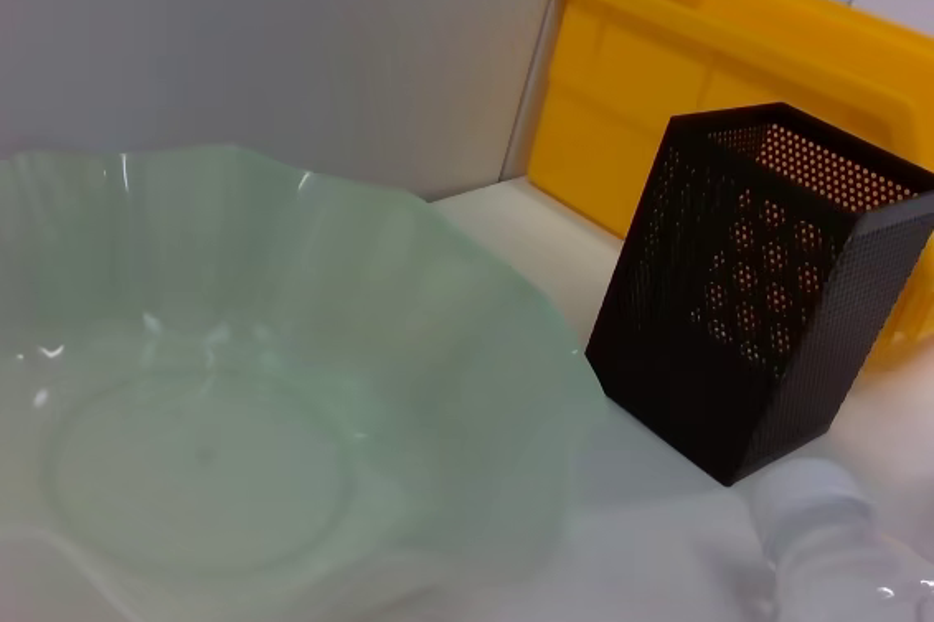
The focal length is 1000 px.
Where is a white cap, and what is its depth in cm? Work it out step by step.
Location: (796, 490)
Edge pixels: (755, 522), (851, 475)
Apparent span = √((851 - 755)² + (522 - 475)²) = 107 px
Actual span ≈ 3.0 cm
Distance from the camera = focal length × actual span / apparent span = 1000 × 3.0 / 107 = 28.0 cm
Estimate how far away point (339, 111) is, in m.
0.428
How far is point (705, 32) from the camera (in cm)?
43.5
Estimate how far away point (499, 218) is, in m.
0.503
